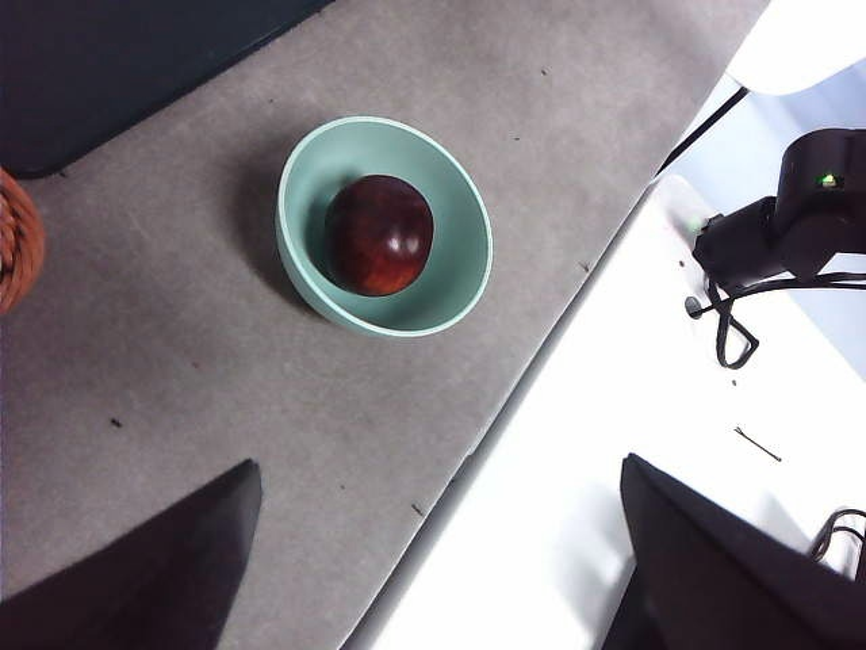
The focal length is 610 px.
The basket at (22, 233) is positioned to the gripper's left.
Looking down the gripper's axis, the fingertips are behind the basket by 122 millimeters.
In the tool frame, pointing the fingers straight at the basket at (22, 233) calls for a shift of 157 millimeters left and 23 millimeters up.
